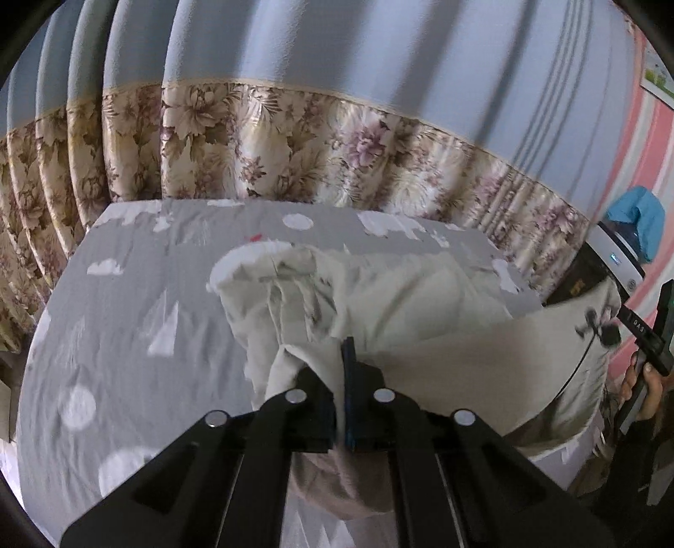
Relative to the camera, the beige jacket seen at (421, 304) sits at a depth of 12 inches.
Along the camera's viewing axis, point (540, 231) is 30 inches out.
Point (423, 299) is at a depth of 12 inches.
